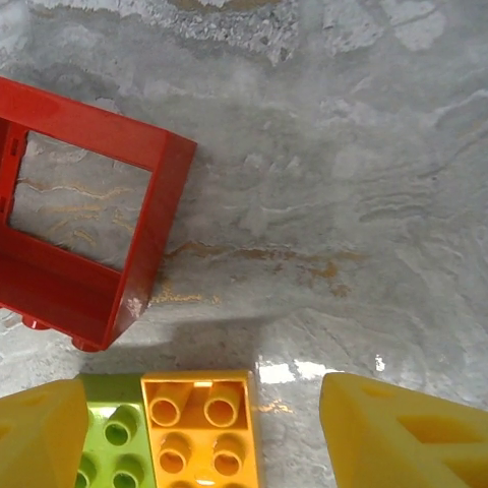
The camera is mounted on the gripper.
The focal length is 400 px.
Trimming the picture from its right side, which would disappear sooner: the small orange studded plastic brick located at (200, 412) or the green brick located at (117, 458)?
the small orange studded plastic brick

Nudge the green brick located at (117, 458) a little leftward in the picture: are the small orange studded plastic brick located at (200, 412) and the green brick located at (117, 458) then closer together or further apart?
further apart

